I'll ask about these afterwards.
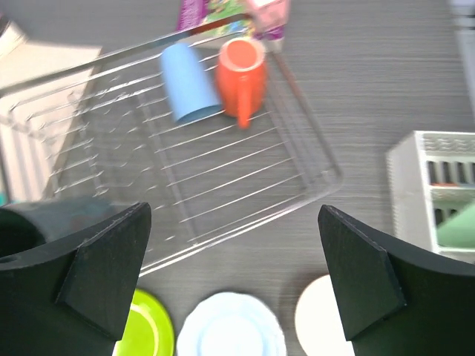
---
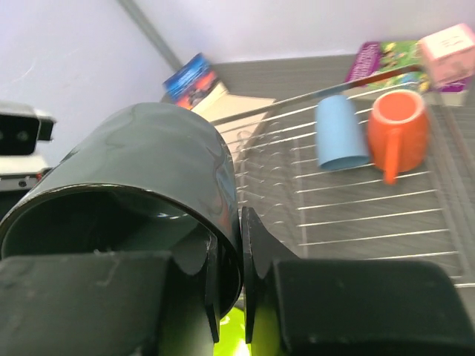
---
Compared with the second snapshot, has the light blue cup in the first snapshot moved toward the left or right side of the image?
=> left
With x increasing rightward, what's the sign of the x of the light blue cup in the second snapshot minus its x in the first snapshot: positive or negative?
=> positive
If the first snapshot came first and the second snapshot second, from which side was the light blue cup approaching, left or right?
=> left
